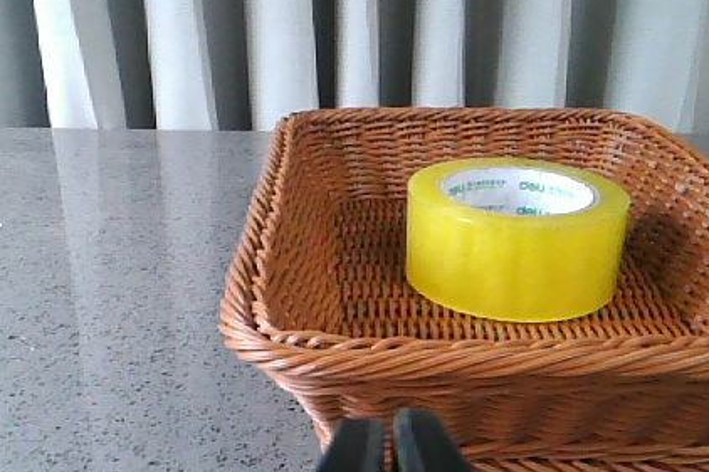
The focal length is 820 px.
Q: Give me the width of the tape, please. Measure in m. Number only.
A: 0.106
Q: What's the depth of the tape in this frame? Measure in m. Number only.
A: 0.374
